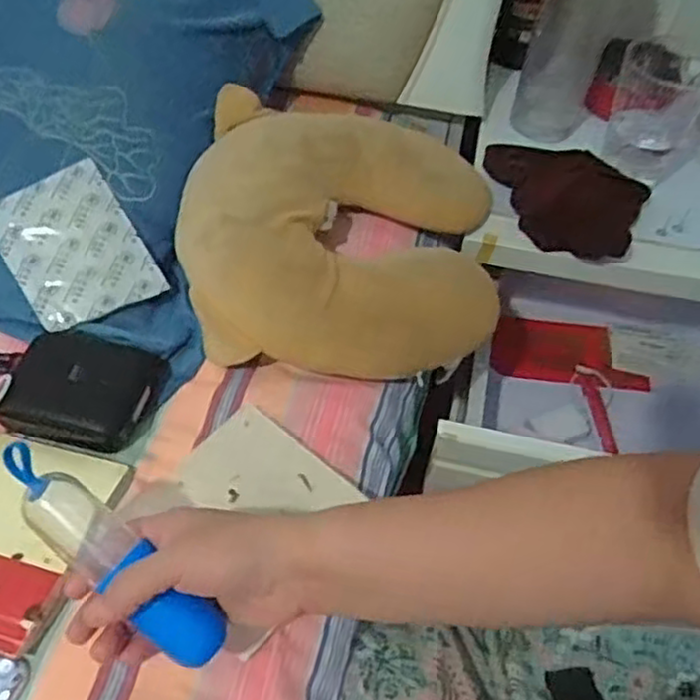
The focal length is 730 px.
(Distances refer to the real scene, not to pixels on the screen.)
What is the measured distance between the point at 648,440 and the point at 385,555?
1.769 feet

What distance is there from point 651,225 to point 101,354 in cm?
52.1

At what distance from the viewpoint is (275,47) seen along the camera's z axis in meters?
0.714

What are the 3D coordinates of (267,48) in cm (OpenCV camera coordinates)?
(-8.1, -29.6, 71.2)

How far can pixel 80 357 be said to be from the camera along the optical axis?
1.845 ft

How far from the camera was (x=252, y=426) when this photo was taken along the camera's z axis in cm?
54.5

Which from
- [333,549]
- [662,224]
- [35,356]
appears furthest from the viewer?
[662,224]

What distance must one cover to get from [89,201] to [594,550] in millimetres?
464

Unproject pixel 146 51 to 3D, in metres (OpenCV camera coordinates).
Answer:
(-0.183, -0.269, 0.654)

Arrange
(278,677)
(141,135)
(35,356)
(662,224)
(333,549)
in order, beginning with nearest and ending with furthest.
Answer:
(333,549) < (278,677) < (35,356) < (141,135) < (662,224)

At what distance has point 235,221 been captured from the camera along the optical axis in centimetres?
57.4

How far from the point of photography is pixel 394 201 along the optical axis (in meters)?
0.676

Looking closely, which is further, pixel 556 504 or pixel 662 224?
pixel 662 224

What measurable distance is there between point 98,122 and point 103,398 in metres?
0.237

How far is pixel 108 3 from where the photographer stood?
66.6 cm

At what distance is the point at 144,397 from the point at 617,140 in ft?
1.695

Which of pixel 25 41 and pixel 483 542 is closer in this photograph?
pixel 483 542

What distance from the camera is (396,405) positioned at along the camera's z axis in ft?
1.983

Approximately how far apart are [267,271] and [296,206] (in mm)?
87

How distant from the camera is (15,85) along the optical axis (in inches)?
24.50

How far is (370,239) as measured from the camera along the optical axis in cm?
68.4

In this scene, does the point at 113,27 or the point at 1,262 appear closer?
the point at 1,262

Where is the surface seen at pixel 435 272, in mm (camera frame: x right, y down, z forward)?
(72, -65, 610)
